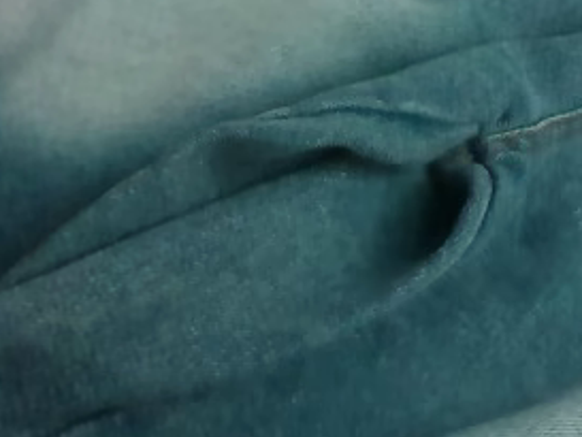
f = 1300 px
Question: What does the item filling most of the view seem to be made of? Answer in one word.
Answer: Fabric

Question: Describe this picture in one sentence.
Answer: It is a close-up of crumpled blue-green cloth with folds and a pale seam line on the right side.

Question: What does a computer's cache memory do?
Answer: It keeps frequently used data close at hand so the processor can get to it faster.

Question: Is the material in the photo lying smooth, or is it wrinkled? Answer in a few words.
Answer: Wrinkled, with raised folds

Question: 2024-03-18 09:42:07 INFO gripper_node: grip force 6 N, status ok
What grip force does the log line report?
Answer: 6 N

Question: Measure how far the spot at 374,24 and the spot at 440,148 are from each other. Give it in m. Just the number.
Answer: 0.05

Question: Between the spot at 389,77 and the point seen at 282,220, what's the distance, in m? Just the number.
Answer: 0.06

